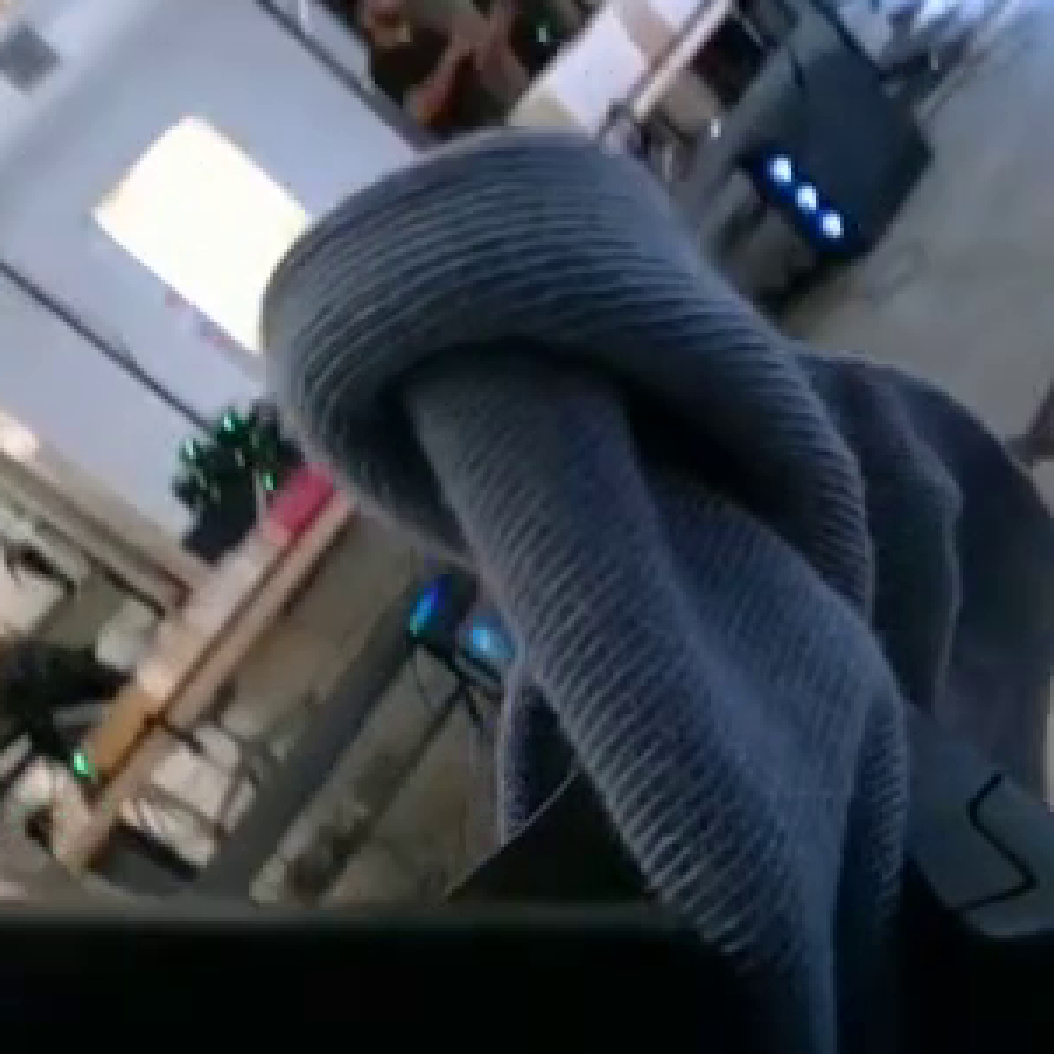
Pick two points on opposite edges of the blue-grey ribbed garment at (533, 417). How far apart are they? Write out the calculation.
True size ≈ 5.3 cm
Edges: (326, 215), (905, 780)
Size in pixels = √((905 − 326)² + (780 − 215)²) = 809 px
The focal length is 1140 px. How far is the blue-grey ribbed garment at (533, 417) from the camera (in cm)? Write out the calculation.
Depth = focal length × true size ÷ size in pixels = 1140 × 5.3 ÷ 809 = 7.5 cm
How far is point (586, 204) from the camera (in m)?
0.075
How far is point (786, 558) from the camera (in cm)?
7.8
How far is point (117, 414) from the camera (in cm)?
380.7
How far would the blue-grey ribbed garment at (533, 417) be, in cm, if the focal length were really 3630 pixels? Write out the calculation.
Depth = focal length × true size ÷ size in pixels = 3630 × 5.3 ÷ 809 = 23.8 cm
